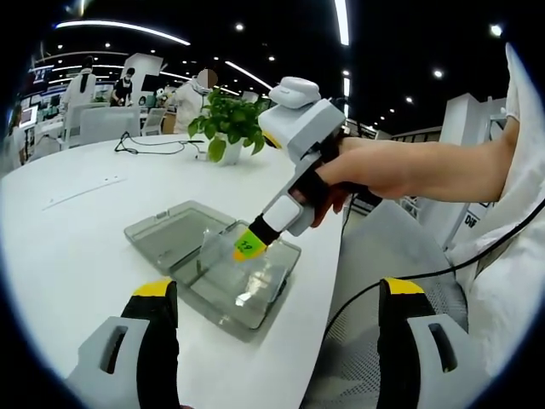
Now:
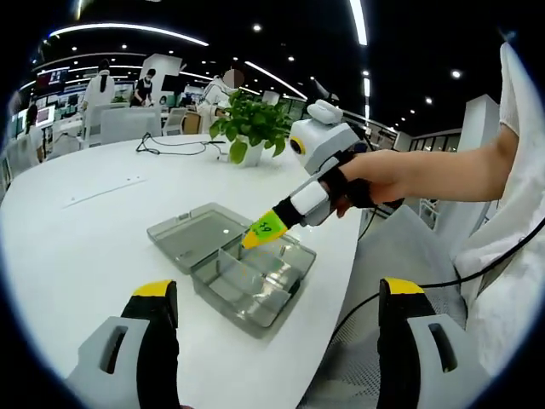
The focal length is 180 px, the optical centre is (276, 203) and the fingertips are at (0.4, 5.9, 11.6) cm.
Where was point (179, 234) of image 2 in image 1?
[157, 234]
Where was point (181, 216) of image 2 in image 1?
[159, 214]
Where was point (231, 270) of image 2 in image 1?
[212, 270]
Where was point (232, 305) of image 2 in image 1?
[216, 307]
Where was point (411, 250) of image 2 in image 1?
[398, 242]
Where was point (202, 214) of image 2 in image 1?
[180, 212]
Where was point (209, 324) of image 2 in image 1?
[194, 327]
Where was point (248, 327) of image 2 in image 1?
[235, 330]
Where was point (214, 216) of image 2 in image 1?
[193, 214]
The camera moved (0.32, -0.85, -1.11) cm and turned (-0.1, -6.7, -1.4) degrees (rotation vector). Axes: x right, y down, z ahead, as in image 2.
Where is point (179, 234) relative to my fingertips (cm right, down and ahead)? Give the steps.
Same point in image 1: (157, 234)
Lens distortion: too large to triangulate
Estimated depth ~ 25.7 cm
Right of the camera ~ -15.8 cm
Down from the camera ~ 5.0 cm
From the fingertips = (right, down, depth) - fingertips = (-15.8, 5.0, 25.7) - (0.4, 5.9, 11.6) = (-16.2, -0.9, 14.1) cm
Between the fingers? no
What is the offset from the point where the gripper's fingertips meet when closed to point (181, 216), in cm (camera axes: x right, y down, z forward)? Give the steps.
Same point in image 1: (159, 214)
Lens distortion: too large to triangulate
Estimated depth ~ 28.9 cm
Right of the camera ~ -17.0 cm
Down from the camera ~ 2.2 cm
From the fingertips = (right, down, depth) - fingertips = (-17.0, 2.2, 28.9) - (0.4, 5.9, 11.6) = (-17.4, -3.7, 17.3) cm
Between the fingers? no
